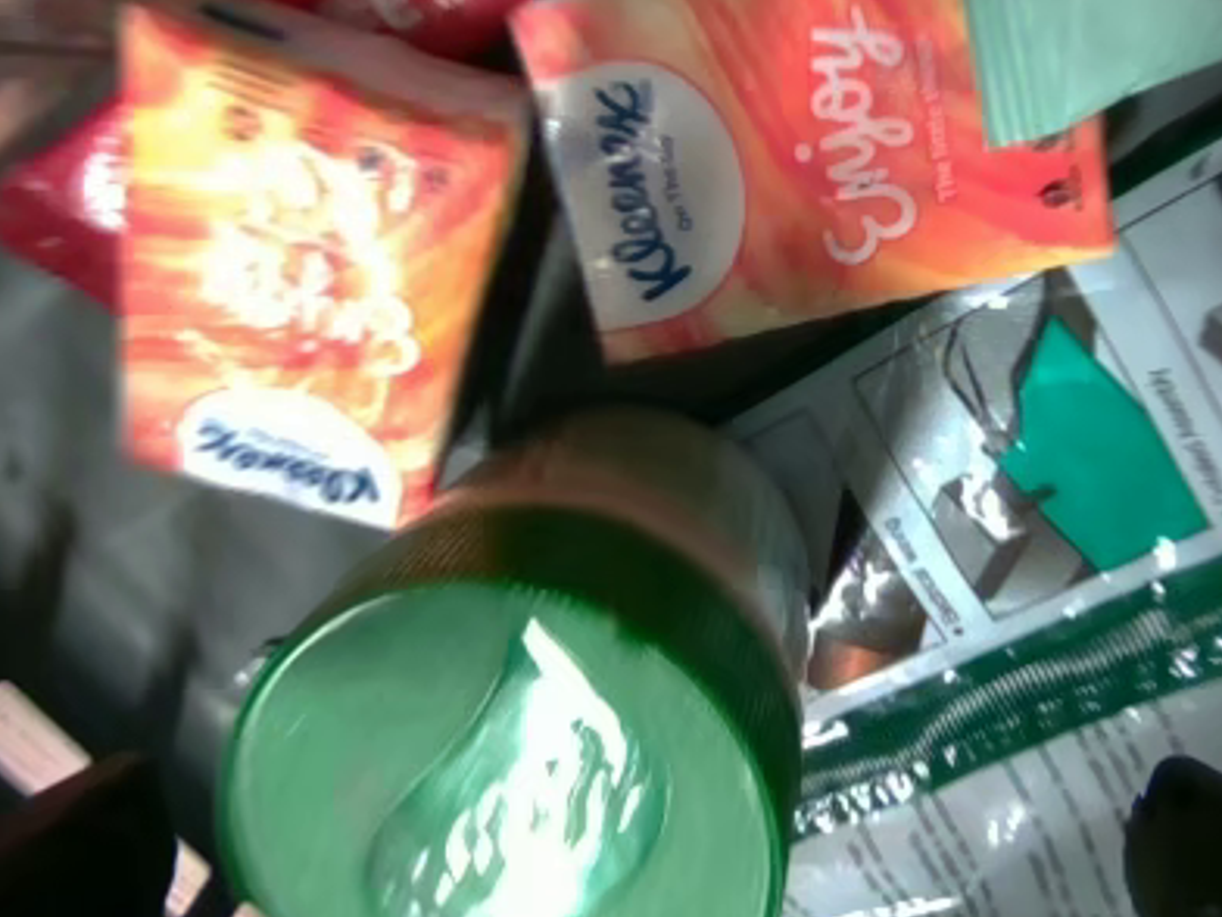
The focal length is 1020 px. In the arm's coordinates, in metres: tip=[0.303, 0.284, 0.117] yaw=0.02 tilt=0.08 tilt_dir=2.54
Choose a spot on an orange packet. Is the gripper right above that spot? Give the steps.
Orange packet: at (325, 145)
Going straight down, the gripper lands at: (639, 742)
Offset right in the image ≈ -0.044 m
Offset up in the image ≈ 0.054 m
Image right, in the arm's axes = (cos(yaw), sin(yaw)) = (cos(0.02), sin(0.02)) = (1.000, 0.020)
Image up, in the arm's axes = (-sin(yaw), cos(yaw)) = (-0.020, 1.000)
Move = offset right * image right + offset up * image up = -0.044 * (1.000, 0.020) + 0.054 * (-0.020, 1.000) = (-0.045, 0.053) m
New position = tip + move = (0.303, 0.284) + (-0.045, 0.053) = (0.258, 0.337) m
Length of the move = sqrt((-0.045)^2 + 0.053^2) = 0.070 m
Lined up (within 0.02 m)? 0.070 >= 0.02, so no
